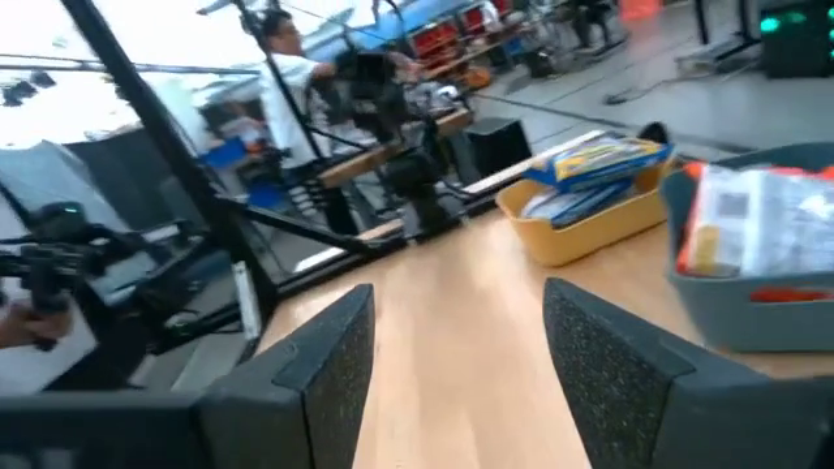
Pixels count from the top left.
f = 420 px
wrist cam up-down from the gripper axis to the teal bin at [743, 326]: down 4.5 inches
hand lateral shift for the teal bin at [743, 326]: right 8.9 inches
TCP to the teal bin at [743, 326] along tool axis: 6.5 inches
